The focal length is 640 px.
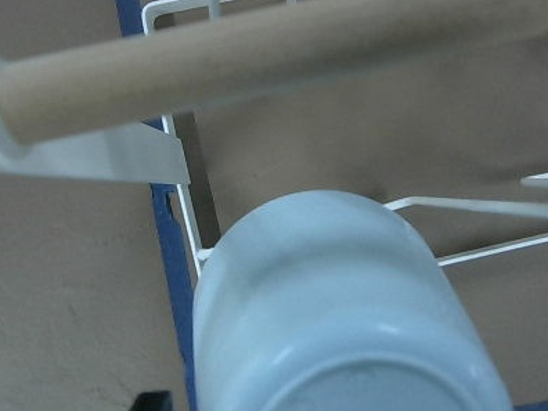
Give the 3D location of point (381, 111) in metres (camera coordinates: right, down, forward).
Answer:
(0.045, -0.040, 0.267)

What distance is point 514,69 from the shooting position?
263mm

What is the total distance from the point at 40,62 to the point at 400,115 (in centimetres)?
18.8

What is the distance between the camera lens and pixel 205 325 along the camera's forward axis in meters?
0.151

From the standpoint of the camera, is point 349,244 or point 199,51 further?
point 349,244

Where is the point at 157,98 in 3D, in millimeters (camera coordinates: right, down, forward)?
(-18, -17, 101)

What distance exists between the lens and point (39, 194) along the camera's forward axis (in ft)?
0.909

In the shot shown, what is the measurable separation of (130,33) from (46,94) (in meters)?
0.182

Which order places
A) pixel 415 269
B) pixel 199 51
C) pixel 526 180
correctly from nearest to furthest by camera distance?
pixel 199 51, pixel 415 269, pixel 526 180

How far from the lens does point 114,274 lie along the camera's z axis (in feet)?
0.906

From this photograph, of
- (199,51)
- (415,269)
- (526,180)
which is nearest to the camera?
(199,51)

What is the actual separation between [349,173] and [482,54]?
0.075 metres

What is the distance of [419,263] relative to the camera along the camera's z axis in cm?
14.5

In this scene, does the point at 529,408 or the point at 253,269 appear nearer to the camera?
the point at 253,269

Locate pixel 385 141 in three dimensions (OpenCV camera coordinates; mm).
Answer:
(47, -27, 267)

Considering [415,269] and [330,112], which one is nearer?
[415,269]

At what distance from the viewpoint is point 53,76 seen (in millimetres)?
101

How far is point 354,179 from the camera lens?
0.880 feet

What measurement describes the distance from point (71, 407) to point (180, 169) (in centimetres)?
11.0

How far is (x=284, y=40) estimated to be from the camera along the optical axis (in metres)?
0.098

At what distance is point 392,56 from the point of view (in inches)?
3.93

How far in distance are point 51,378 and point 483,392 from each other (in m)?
0.213
